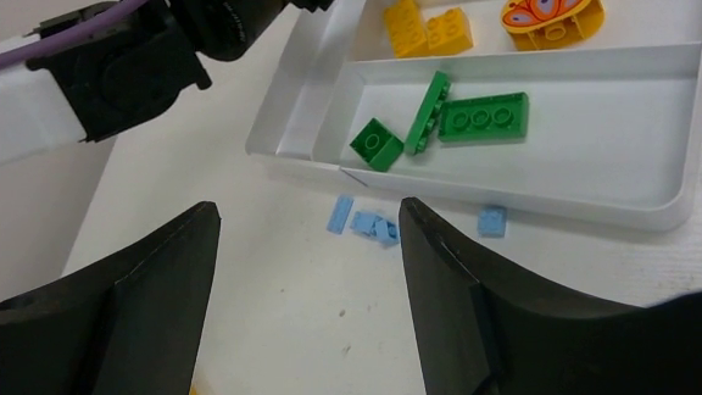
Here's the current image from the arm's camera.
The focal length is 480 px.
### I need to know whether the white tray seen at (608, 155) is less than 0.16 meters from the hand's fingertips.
no

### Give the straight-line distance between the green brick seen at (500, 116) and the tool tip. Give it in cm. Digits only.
24.2

